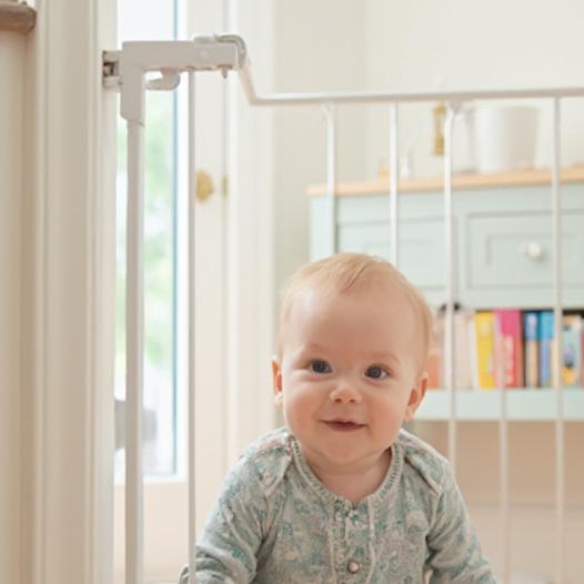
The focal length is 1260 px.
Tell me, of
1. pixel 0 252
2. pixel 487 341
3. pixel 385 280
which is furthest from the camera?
pixel 487 341

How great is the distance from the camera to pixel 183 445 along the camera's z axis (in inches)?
129

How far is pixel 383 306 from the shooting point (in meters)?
1.55

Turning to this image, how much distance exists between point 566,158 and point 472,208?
1.62 feet

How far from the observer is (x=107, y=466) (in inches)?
51.8

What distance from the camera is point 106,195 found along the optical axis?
133cm

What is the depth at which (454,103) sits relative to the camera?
7.16 feet

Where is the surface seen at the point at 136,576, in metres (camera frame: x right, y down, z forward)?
(-0.16, 0.29, 1.29)

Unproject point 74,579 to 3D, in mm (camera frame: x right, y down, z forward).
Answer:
(-218, 289, 1260)

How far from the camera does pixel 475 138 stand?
9.78 ft

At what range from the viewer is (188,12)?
10.7 feet

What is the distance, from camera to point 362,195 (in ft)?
9.61

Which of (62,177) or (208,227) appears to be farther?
(208,227)

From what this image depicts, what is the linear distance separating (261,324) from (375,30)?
3.00 ft

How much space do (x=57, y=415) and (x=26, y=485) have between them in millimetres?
78

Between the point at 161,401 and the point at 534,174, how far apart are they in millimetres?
1109

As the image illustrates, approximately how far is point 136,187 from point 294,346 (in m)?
0.34

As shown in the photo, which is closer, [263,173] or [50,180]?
[50,180]

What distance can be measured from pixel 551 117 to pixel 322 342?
1798 mm

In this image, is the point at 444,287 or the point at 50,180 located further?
the point at 444,287

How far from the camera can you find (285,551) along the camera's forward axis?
155 cm

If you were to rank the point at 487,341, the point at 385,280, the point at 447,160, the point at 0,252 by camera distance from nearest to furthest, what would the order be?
the point at 0,252, the point at 385,280, the point at 447,160, the point at 487,341

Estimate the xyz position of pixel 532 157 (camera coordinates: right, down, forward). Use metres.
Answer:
(0.56, -0.31, 2.94)
